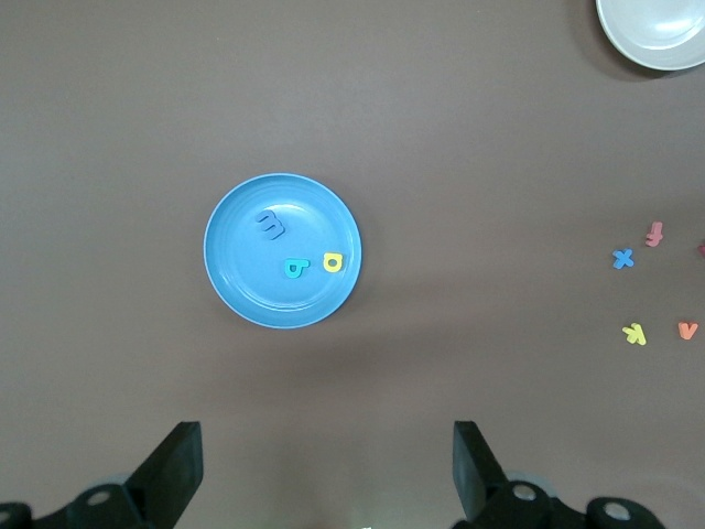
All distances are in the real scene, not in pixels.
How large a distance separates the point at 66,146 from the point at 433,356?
0.548m

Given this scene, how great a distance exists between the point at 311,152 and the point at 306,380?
0.308 m

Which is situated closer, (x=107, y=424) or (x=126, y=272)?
(x=126, y=272)

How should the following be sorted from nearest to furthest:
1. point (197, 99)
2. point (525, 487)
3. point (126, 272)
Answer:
point (525, 487)
point (197, 99)
point (126, 272)

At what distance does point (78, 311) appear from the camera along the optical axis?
22.35 inches

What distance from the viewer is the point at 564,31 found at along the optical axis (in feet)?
1.708

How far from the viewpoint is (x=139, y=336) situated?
576 millimetres

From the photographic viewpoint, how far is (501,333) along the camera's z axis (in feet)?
1.934

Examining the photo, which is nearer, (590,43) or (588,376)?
(590,43)

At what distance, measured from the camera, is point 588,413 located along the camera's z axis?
61.5 cm

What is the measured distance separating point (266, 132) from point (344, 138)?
0.322ft

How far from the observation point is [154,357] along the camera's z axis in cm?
58.2

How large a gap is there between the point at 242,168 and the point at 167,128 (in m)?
0.103

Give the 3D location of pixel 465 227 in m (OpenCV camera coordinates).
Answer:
(0.144, -0.055, 0.561)

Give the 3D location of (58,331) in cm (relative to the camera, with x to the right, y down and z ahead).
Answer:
(-40.1, 8.4, 57.2)

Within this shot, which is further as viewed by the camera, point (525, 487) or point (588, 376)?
point (588, 376)

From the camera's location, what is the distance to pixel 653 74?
1.747 ft

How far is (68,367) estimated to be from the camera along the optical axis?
581mm

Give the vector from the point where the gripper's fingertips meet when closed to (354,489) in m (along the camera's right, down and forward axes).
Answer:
(0.008, 0.264, 0.463)

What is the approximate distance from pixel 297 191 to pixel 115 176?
233mm

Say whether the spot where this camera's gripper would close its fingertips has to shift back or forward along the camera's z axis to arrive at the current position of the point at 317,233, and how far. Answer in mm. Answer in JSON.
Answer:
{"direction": "forward", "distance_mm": 387}

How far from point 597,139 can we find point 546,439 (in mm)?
424

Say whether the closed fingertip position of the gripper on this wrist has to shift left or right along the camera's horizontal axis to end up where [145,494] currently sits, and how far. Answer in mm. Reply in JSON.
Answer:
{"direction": "left", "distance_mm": 46}

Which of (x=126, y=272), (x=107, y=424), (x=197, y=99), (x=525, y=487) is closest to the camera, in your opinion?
(x=525, y=487)

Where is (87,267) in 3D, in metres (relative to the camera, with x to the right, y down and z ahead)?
(-0.353, -0.003, 0.557)

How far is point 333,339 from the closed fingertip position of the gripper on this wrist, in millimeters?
422

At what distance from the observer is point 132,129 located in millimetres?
527
